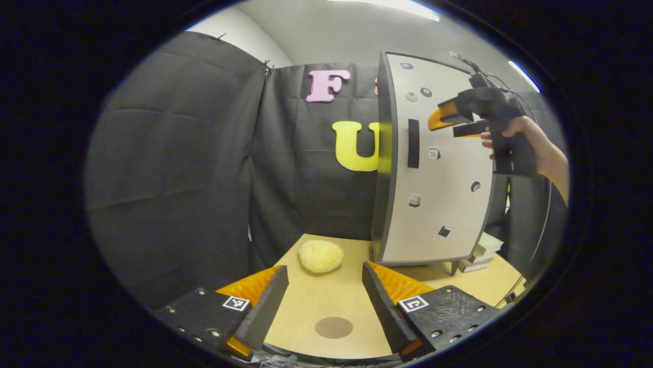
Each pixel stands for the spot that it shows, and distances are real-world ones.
spatial distance the spot at (293, 185) to the spot at (200, 165) ... 55.2 centimetres
depth of the spot at (200, 165) ... 65.8 centimetres
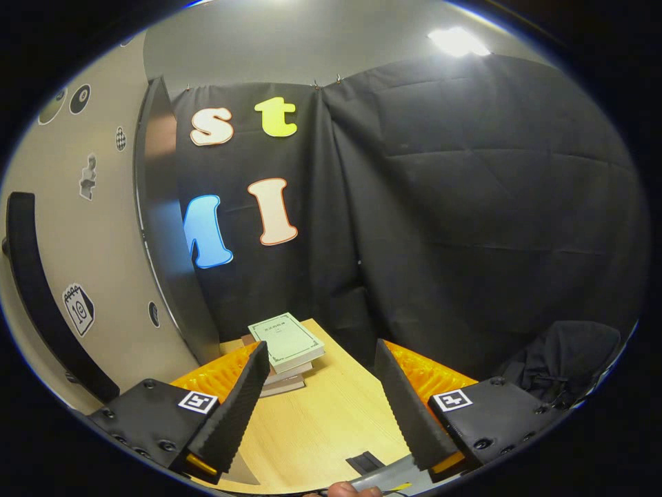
spatial distance the spot at (369, 203) to the spot at (446, 243) ... 34.6 centimetres
depth of the spot at (227, 152) ... 73.7 centimetres
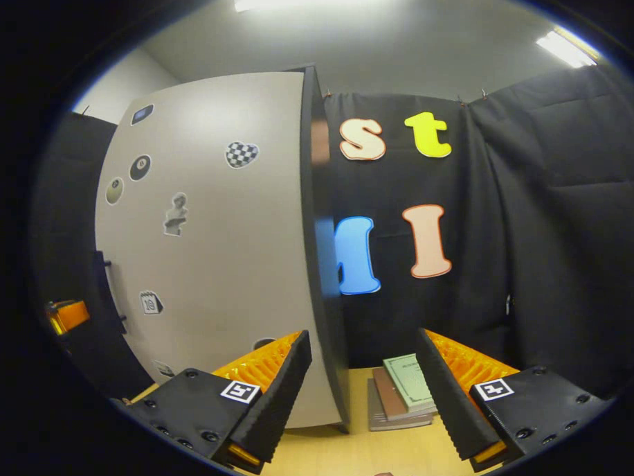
spatial distance the spot at (344, 76) to the spot at (363, 112) ... 32.0 centimetres
depth of the spot at (412, 227) ... 74.7 centimetres
